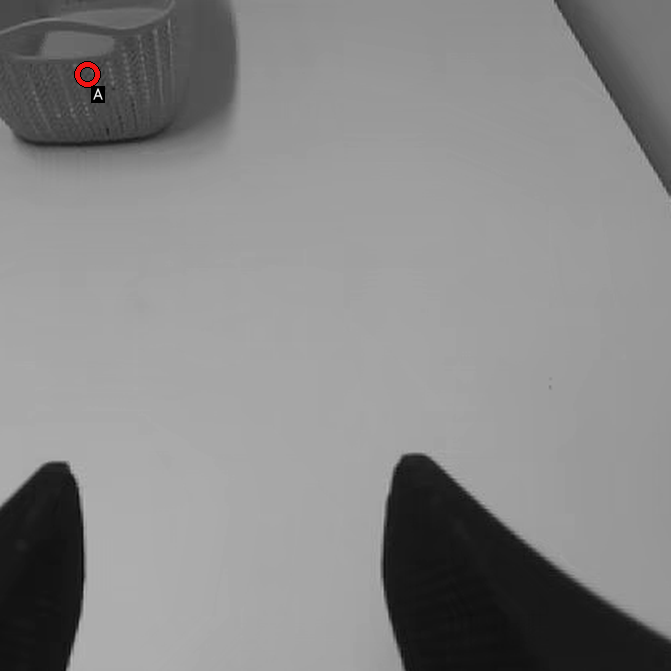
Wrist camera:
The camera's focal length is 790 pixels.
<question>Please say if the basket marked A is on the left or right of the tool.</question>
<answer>Left!</answer>
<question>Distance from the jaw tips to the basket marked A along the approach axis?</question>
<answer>About 420 millimeters, forward only.</answer>
